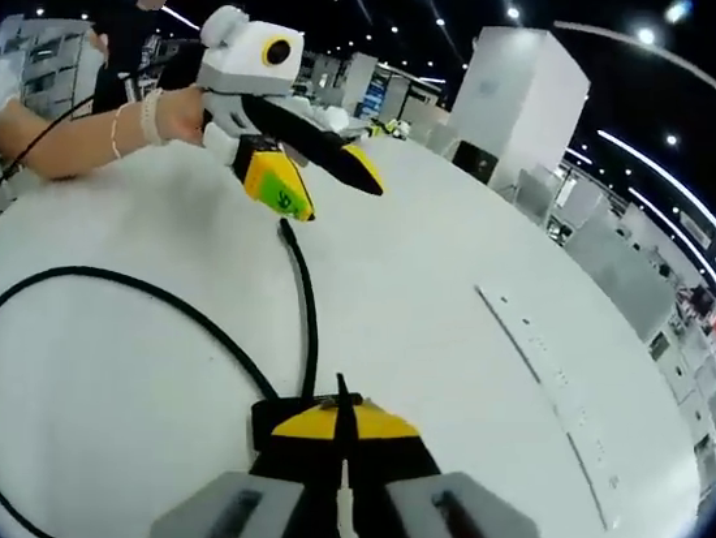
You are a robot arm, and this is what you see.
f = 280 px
1. Which is at less depth: the spot at (207,201) or the black block seen at (272,414)?
the black block seen at (272,414)
